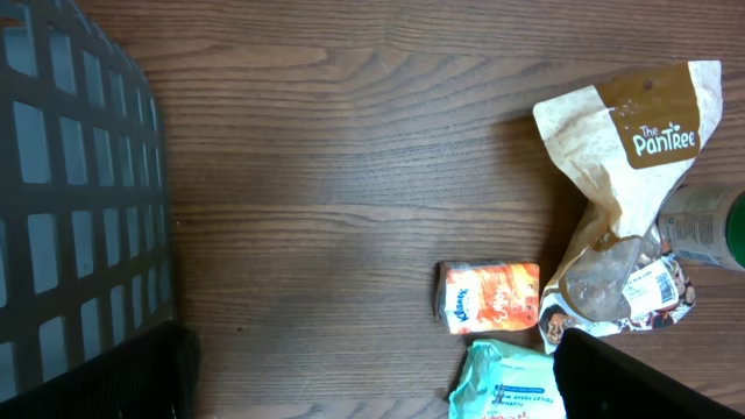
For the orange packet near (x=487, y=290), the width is 54 mm.
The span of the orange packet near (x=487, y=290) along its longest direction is 79 mm.
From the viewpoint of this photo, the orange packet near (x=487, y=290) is 290 mm away.
